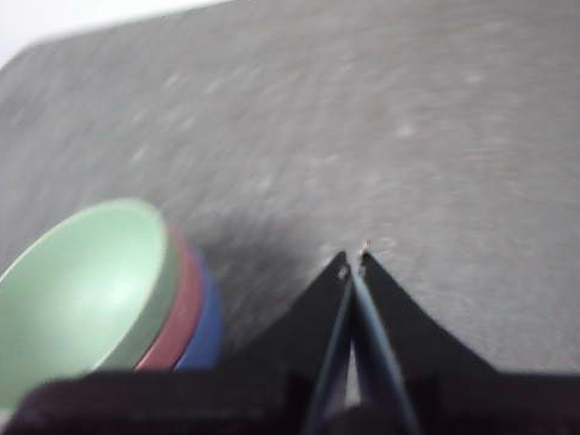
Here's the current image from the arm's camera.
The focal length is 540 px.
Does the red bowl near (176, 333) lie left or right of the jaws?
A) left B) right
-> A)
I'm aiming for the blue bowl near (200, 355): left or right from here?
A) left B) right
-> A)
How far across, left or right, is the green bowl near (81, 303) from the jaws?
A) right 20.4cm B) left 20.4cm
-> B)
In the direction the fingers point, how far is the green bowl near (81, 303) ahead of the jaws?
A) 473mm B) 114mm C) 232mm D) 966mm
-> C)
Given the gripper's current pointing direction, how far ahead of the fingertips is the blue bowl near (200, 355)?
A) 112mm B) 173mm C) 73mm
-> B)
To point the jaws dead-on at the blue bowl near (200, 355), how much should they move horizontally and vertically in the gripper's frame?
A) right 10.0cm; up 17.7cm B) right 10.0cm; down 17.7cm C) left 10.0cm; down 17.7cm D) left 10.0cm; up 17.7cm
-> C)
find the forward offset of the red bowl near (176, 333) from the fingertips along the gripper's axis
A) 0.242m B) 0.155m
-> B)
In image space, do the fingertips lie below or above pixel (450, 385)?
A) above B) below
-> A)
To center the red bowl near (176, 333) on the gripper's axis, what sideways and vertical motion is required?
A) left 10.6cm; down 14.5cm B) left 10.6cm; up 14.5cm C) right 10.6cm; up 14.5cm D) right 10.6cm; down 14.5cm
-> A)
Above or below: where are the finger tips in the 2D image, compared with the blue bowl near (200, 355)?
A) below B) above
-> B)
